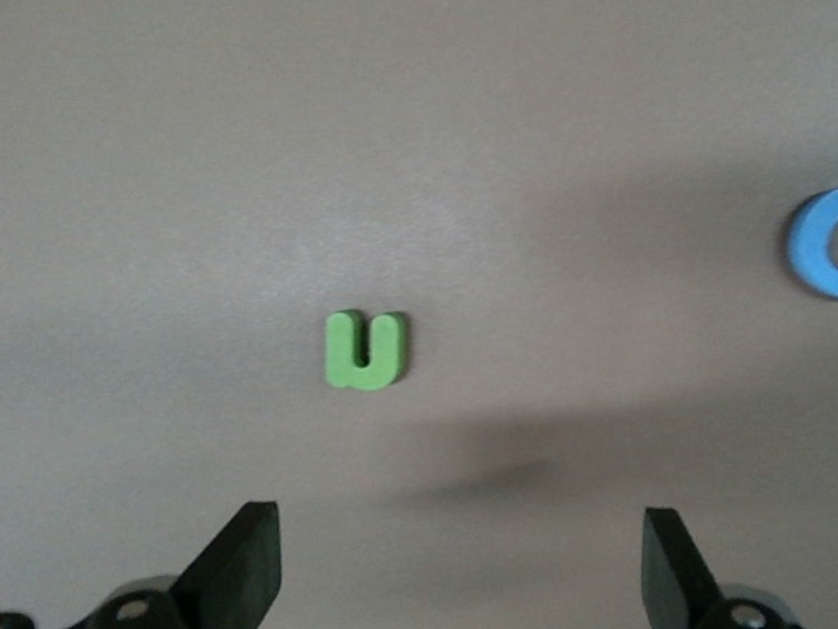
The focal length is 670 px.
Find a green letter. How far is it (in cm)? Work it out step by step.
Location: (359, 356)
Edges: (325, 350), (407, 350)
Size in pixels = 407 - 325 = 82 px
True size ≈ 2.6 cm
Distance from the camera = focal length · true size / size in pixels = 670 · 2.6 / 82 = 21.2 cm
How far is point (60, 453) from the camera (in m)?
0.230
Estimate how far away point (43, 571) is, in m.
0.235
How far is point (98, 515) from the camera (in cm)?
23.1
